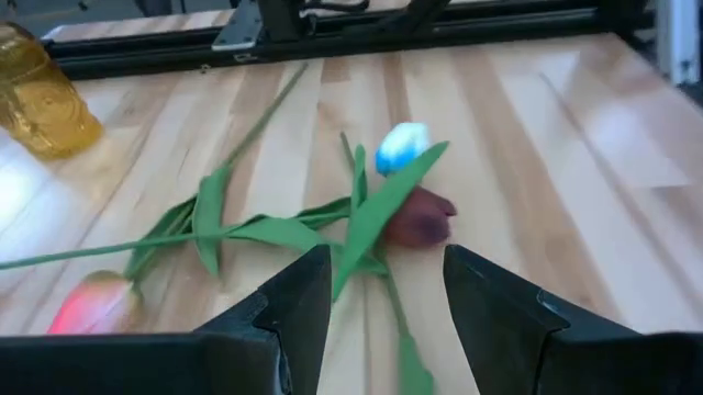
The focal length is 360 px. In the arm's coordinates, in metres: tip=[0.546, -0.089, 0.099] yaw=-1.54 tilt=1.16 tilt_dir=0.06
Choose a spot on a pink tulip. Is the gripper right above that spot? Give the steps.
Pink tulip: at (101, 307)
Going straight down, the gripper lands at: (390, 377)
Error right in the picture ≈ -0.147 m
Error up in the picture ≈ 0.028 m
Picture right, in the arm's axes = (cos(yaw), sin(yaw)) = (cos(-1.54), sin(-1.54)) = (0.031, -1.000)
Picture up, in the arm's axes = (-sin(yaw), cos(yaw)) = (1.000, 0.031)
Move = error right × picture right + error up × picture up = -0.147 × (0.031, -1.000) + 0.028 × (1.000, 0.031) = (0.023, 0.148) m
New position = tip + move = (0.546, -0.089) + (0.023, 0.148) = (0.569, 0.059) m
Distance to move = √(0.023² + 0.148²) = 0.150 m
Lined up (within 0.02 m)? 0.150 ≥ 0.02, so no
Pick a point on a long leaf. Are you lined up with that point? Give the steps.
Long leaf: at (371, 215)
Going straight down, the gripper lands at: (390, 377)
Error right in the picture ≈ -0.006 m
Error up in the picture ≈ 0.072 m
Picture right, in the arm's axes = (cos(yaw), sin(yaw)) = (cos(-1.54), sin(-1.54)) = (0.031, -1.000)
Picture up, in the arm's axes = (-sin(yaw), cos(yaw)) = (1.000, 0.031)
Move = error right × picture right + error up × picture up = -0.006 × (0.031, -1.000) + 0.072 × (1.000, 0.031) = (0.072, 0.008) m
New position = tip + move = (0.546, -0.089) + (0.072, 0.008) = (0.618, -0.081) m
Distance to move = √(0.072² + 0.008²) = 0.072 m
Lined up (within 0.02 m)? 0.072 ≥ 0.02, so no
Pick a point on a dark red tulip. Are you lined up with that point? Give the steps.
Dark red tulip: at (415, 229)
Going straight down, the gripper lands at: (390, 377)
Error right in the picture ≈ 0.019 m
Error up in the picture ≈ 0.070 m
Picture right, in the arm's axes = (cos(yaw), sin(yaw)) = (cos(-1.54), sin(-1.54)) = (0.031, -1.000)
Picture up, in the arm's axes = (-sin(yaw), cos(yaw)) = (1.000, 0.031)
Move = error right × picture right + error up × picture up = 0.019 × (0.031, -1.000) + 0.070 × (1.000, 0.031) = (0.071, -0.017) m
New position = tip + move = (0.546, -0.089) + (0.071, -0.017) = (0.617, -0.106) m
Distance to move = √(0.071² + (-0.017)²) = 0.073 m
Lined up (within 0.02 m)? 0.073 ≥ 0.02, so no
